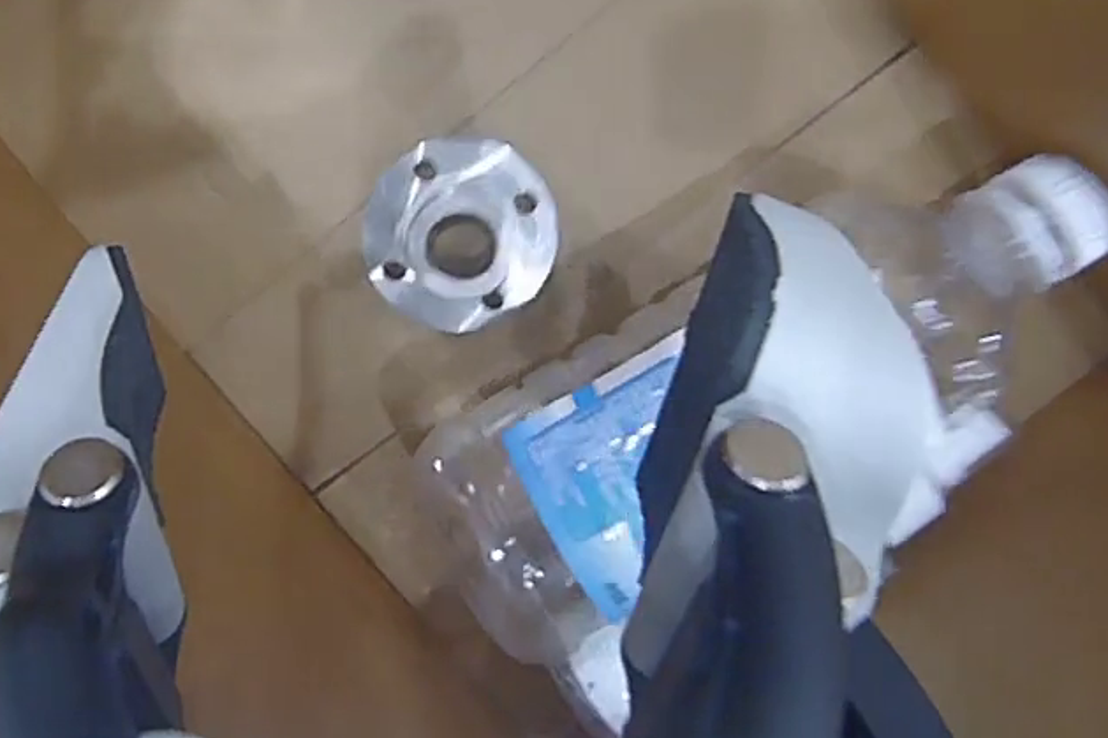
Operator: How wide is the round metal flanged bushing @ [464, 231], for grasping purposes?
a: 2.1 in
b: 1.3 in
Robot: a
Operator: camera to the round metal flanged bushing @ [464, 231] distance pls
a: 9.4 in
b: 43.0 in
c: 20.1 in
Robot: a
Operator: depth of the bottle @ [534, 471]
a: 31.3 in
b: 7.7 in
c: 15.6 in
d: 63.0 in
Robot: b
